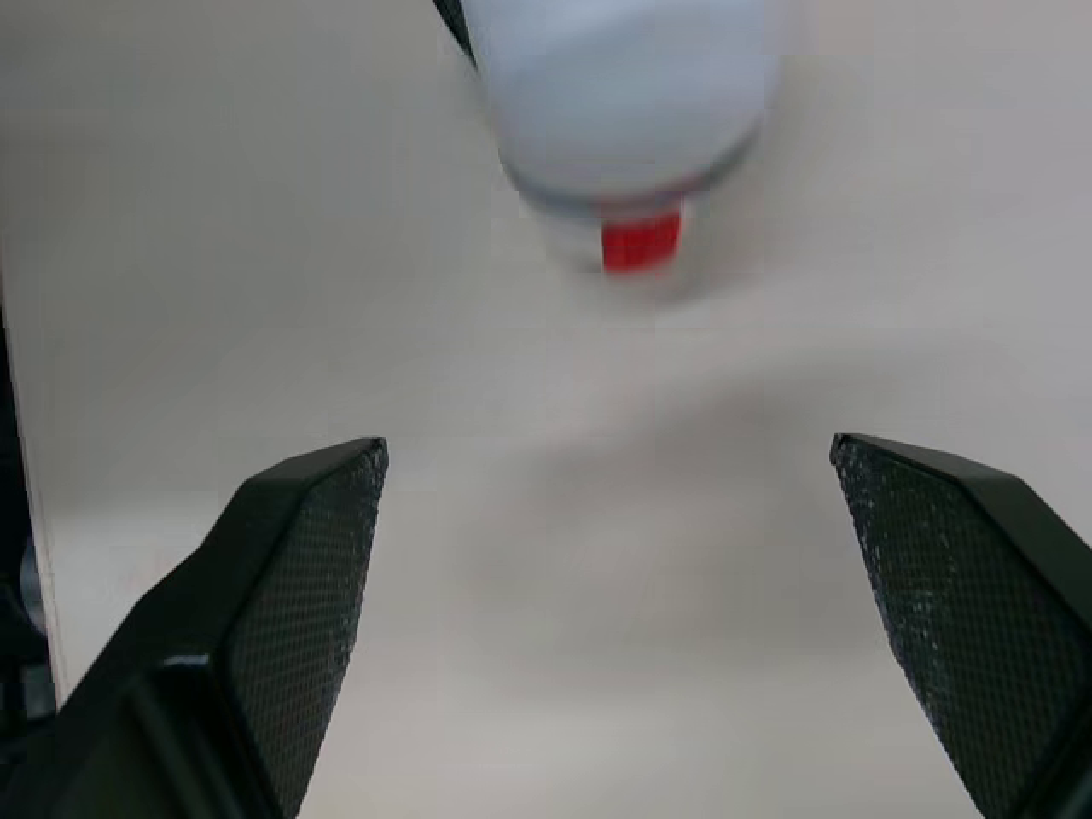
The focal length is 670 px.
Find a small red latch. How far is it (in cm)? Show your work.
Position in the image: (642, 243)
Edges: (603, 251), (680, 235)
Size in pixels = √((680 − 603)² + (251 − 235)²) = 79 px
Real size ≈ 1.7 cm
Distance = focal length × real size / size in pixels = 670 × 1.7 / 79 = 14.4 cm
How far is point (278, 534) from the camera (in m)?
0.066
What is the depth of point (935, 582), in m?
0.077
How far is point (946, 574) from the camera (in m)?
0.075
